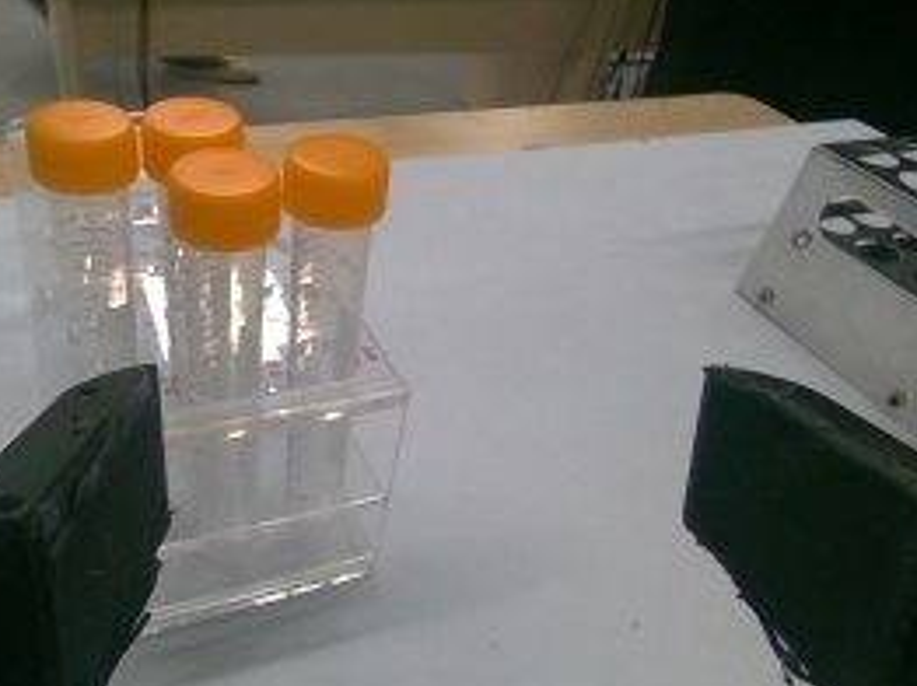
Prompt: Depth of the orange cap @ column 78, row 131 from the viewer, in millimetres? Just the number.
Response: 144

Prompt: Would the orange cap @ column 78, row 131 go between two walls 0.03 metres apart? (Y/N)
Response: Y

